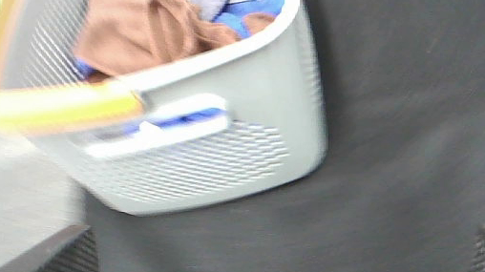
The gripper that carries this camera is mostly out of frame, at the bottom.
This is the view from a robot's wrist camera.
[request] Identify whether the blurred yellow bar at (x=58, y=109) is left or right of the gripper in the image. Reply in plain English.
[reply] I'd say left.
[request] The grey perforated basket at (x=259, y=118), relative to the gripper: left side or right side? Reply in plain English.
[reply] Looks like left.
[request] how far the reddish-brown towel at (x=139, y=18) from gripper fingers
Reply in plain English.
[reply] That's about 41.6 cm.
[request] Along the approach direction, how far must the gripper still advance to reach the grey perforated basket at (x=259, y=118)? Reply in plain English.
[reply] The grey perforated basket at (x=259, y=118) is 24.0 cm ahead.
